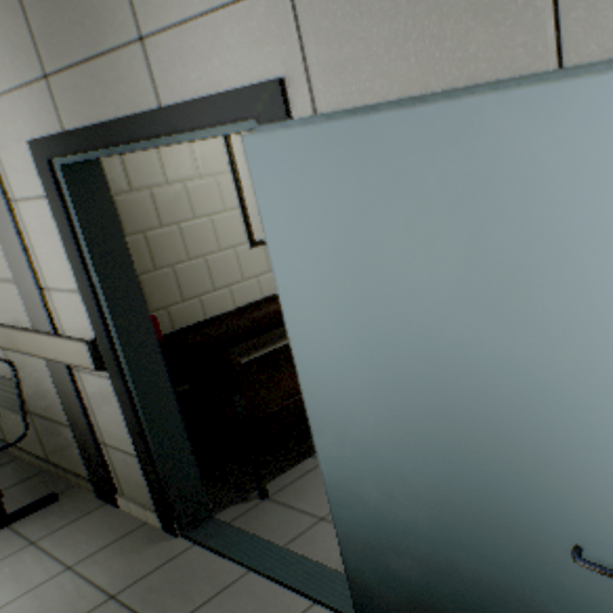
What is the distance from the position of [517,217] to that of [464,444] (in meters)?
0.68

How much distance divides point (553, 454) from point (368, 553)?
1.09 metres

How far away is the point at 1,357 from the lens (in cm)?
486

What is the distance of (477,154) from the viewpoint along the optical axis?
1.48 m

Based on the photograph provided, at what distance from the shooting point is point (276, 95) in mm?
2147

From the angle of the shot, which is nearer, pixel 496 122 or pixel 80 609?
pixel 496 122

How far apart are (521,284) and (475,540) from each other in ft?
2.79

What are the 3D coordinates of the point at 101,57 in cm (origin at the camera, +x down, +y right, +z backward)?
(-93, -74, -287)

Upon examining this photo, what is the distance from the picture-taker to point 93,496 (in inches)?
186

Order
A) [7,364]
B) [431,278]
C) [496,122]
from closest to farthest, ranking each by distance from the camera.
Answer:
[496,122]
[431,278]
[7,364]

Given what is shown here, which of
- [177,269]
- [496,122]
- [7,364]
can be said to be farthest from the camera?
[7,364]

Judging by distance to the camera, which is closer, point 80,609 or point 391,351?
point 391,351

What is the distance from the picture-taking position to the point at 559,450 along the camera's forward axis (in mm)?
1521

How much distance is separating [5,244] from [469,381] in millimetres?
3316

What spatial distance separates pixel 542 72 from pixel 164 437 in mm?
2992

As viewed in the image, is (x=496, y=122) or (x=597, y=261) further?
(x=496, y=122)

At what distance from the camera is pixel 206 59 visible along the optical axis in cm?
239

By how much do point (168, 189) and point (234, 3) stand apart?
2553 millimetres

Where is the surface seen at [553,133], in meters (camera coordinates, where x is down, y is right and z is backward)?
(-0.34, 0.50, -1.31)

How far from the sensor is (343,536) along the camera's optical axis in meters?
2.51

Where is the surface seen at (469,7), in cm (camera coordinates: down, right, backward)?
(-69, 39, -160)

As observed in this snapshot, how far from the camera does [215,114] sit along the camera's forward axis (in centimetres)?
240

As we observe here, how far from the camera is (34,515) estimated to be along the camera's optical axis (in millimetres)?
4657
